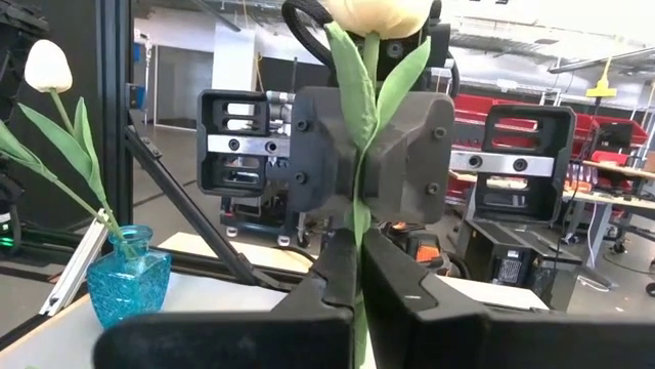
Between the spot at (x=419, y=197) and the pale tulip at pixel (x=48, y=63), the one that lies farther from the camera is the pale tulip at pixel (x=48, y=63).
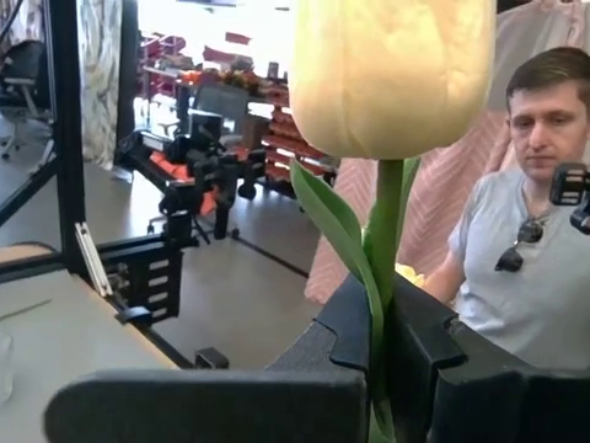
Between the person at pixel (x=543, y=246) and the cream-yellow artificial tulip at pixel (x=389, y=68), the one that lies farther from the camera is the person.
